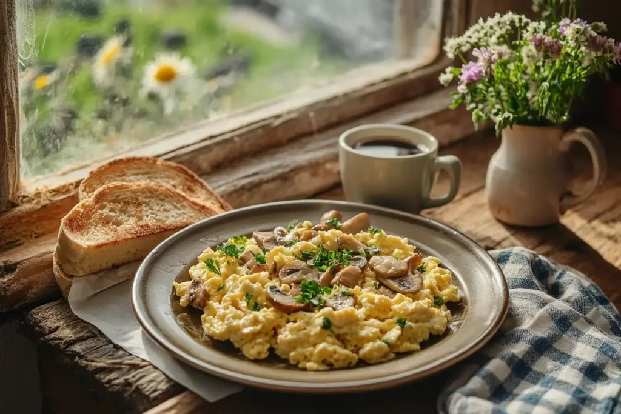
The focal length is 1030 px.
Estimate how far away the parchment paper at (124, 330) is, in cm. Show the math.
Opposite edges: (102, 271), (211, 402)
Physical span ≈ 12.5 cm
Span in pixels = √((211 − 102)² + (402 − 271)²) = 170 px
Depth = focal length × physical span / span in pixels = 1030 × 12.5 / 170 = 75.7 cm
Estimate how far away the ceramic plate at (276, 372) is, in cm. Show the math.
Opposite edges: (131, 295), (508, 295)
Physical span ≈ 27.1 cm
Span in pixels = 508 − 131 = 377 px
Depth = focal length × physical span / span in pixels = 1030 × 27.1 / 377 = 74.0 cm
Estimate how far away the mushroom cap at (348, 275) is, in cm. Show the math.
Opposite edges: (332, 279), (362, 279)
Physical span ≈ 2.2 cm
Span in pixels = 362 − 332 = 30 px
Depth = focal length × physical span / span in pixels = 1030 × 2.2 / 30 = 75.5 cm
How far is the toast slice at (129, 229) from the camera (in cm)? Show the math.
Opposite edges: (60, 271), (189, 196)
Physical span ≈ 11.7 cm
Span in pixels = √((189 − 60)² + (271 − 196)²) = 149 px
Depth = focal length × physical span / span in pixels = 1030 × 11.7 / 149 = 80.9 cm
